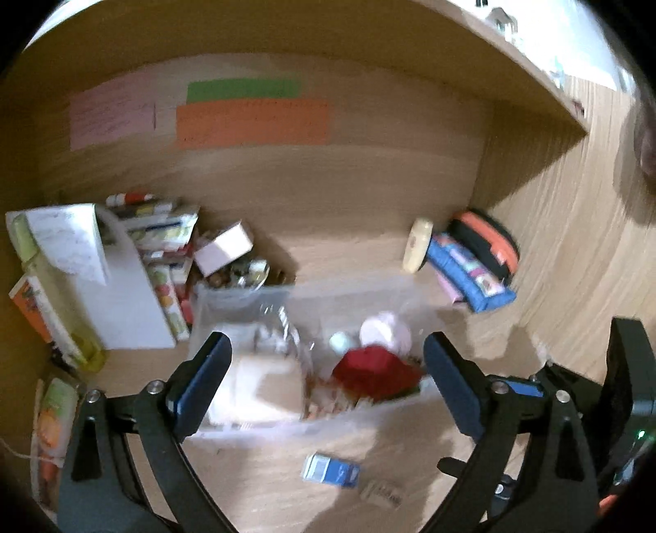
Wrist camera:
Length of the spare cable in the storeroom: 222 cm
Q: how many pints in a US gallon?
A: 8 pints
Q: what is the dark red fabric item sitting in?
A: It's in the clear plastic bin.
Q: How far is the spot at pixel (400, 247) from the spot at pixel (234, 118)? (Unit: inches)
A: It comes to 14.3 inches.
Q: between the spot at pixel (272, 268) and the spot at pixel (277, 306) which is further from camera
A: Looks like the spot at pixel (272, 268).
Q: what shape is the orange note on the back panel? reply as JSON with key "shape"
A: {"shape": "rectangle"}
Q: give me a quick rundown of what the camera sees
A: A wooden shelf or cubby holds a clear plastic bin of soft items, with papers, small packets and pouches around it. Coloured paper notes are stuck on the back panel. Two dark gripper fingers reach in from the bottom of the view.
Q: What's the spatial distance between the spot at pixel (445, 347) and the small blue box at (330, 472)? (Unit: inches)
A: Just about 7.1 inches.
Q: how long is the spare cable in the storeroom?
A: 222 cm
Q: Find the difference in distance from the camera, the spot at pixel (257, 85) versus the small blue box at (330, 472). (Unit: inches)
A: My estimate is 2.8 inches.
